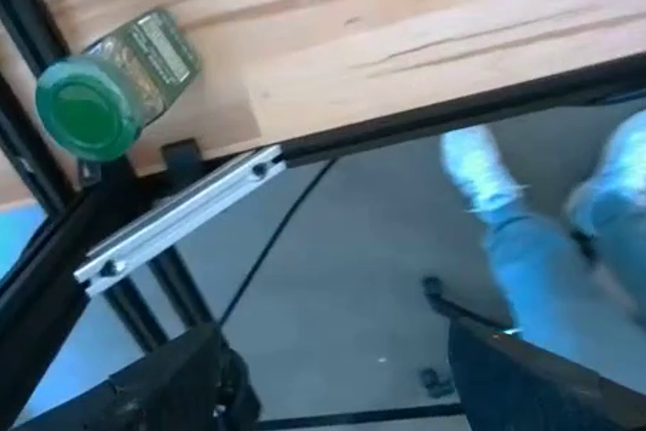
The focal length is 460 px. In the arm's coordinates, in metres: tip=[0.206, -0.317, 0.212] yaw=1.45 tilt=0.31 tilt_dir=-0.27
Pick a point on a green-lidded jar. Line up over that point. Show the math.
Green-lidded jar: pixel (107, 90)
Where the gripper would land: (321, 68)
Gap right in the image ≈ -0.099 m
Gap up in the image ≈ 0.015 m (measured in the arm's xy plane; from this camera angle, the point appears below the landing spot)
Image right, in the arm's axes = (cos(yaw), sin(yaw)) = (cos(1.45), sin(1.45)) = (0.121, 0.993)
Image up, in the arm's axes = (-sin(yaw), cos(yaw)) = (-0.993, 0.121)
Move = gap right × image right + gap up × image up = -0.099 × (0.121, 0.993) + 0.015 × (-0.993, 0.121) = (-0.027, -0.096) m
New position = tip + move = (0.206, -0.317) + (-0.027, -0.096) = (0.179, -0.413) m
Length of the move = √((-0.027)² + (-0.096)²) = 0.100 m
Lined up to begin with (within 0.02 m)? 0.100 ≥ 0.02, so no
